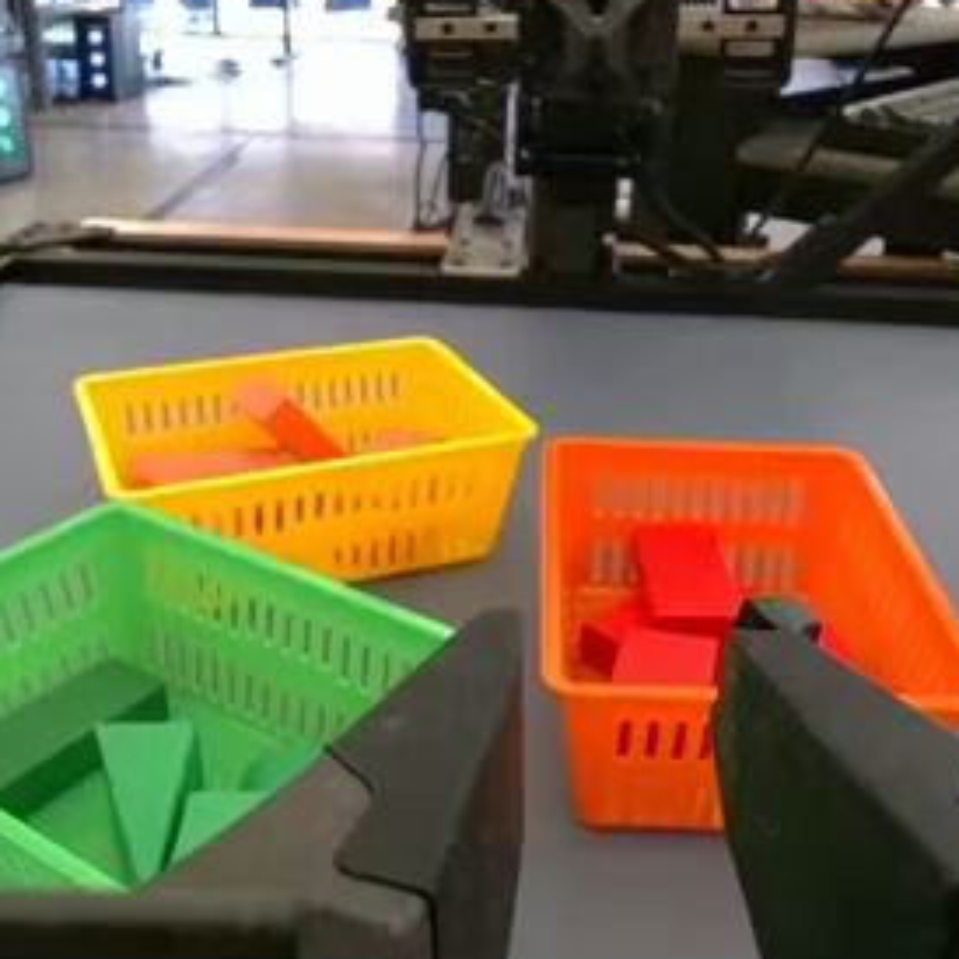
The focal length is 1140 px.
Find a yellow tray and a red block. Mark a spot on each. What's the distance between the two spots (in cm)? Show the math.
Yellow tray: at (372, 516), depth ~ 40.6 cm
Red block: at (691, 589), depth ~ 37.3 cm
Gap across the image ~ 11.1 cm
Depth gap = 40.6 - 37.3 = 3.3 cm
Straight-line distance = sqrt(gap across the image**2 + depth gap**2) = sqrt(11.1**2 + 3.3**2) = 11.6 cm
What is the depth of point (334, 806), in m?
0.067
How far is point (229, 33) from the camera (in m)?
5.294
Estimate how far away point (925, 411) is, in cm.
59.7
